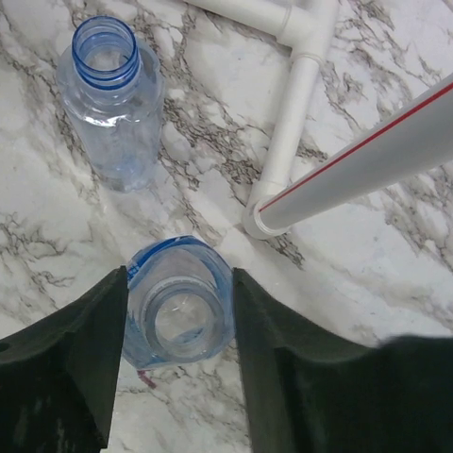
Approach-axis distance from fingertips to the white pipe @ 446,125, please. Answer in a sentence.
Moving straight along its axis, the tool tip reaches the level of the white pipe @ 446,125 after 1.4 centimeters.

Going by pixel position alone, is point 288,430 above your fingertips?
No.

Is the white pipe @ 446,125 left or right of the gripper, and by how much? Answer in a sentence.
To line the gripper up with the white pipe @ 446,125, it needs to move 8.3 centimeters to the right.

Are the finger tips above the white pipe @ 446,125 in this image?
No.

